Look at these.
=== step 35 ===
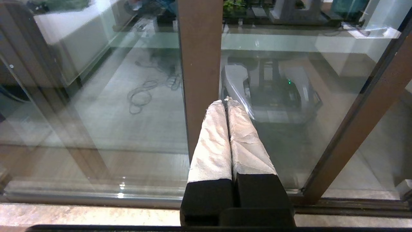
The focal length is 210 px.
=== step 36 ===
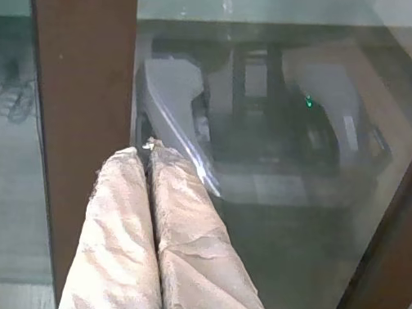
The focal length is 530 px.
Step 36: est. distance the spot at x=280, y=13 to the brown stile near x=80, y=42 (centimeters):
18.3
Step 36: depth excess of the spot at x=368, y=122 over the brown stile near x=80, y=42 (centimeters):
16.1
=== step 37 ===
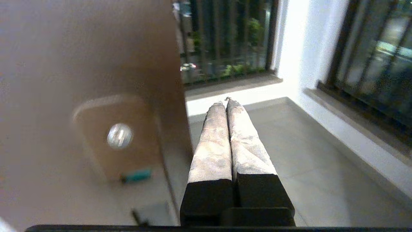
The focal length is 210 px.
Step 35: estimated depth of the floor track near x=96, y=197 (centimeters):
100.6
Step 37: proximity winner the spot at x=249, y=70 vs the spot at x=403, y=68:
spot at x=403, y=68
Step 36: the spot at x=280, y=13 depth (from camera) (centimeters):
50.9
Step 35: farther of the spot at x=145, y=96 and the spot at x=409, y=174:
spot at x=409, y=174
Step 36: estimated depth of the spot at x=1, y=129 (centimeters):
52.6
